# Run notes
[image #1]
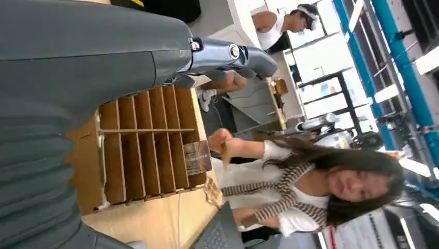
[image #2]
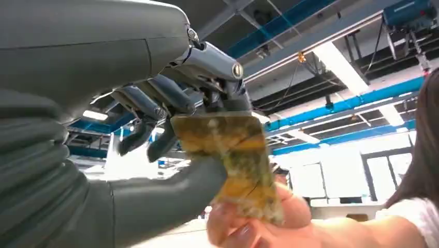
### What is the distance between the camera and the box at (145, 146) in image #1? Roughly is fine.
Its depth is about 35 cm.

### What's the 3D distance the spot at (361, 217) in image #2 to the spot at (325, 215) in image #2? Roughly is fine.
About 35 cm, straight-line.

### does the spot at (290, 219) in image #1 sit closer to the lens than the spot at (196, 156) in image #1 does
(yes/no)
No.

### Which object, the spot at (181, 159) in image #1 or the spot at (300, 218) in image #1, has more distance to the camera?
Looks like the spot at (300, 218) in image #1.

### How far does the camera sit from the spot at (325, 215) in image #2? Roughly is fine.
Roughly 237 cm.

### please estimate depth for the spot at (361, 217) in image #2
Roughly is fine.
Approximately 214 cm.

